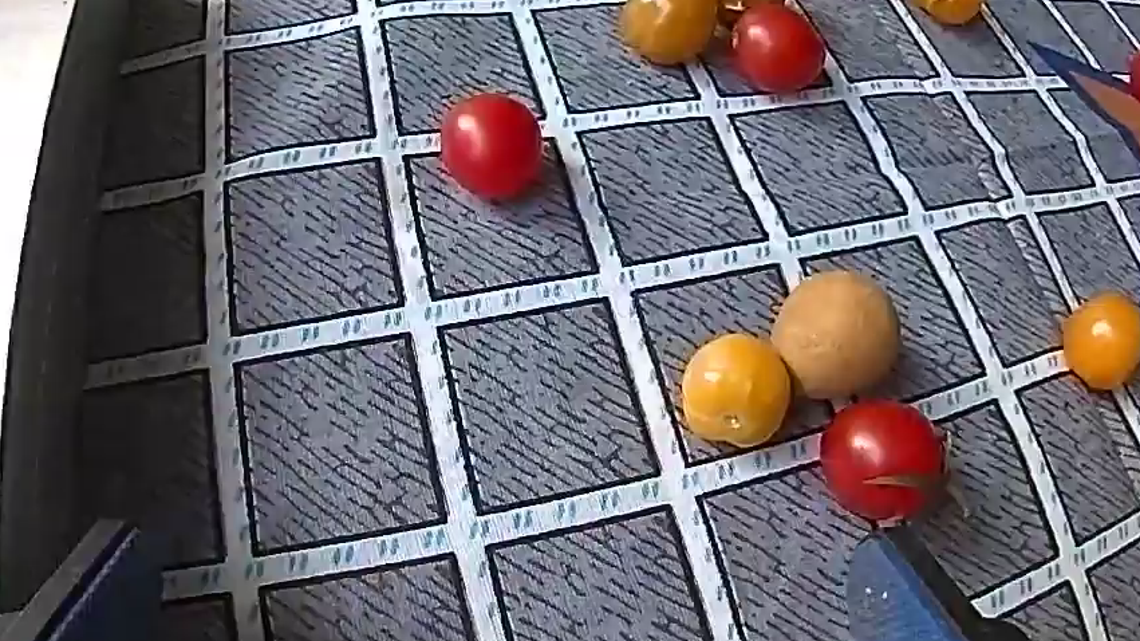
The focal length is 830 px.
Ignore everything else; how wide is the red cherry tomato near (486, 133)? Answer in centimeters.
around 2.0 centimeters

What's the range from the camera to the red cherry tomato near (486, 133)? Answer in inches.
around 6.5 inches

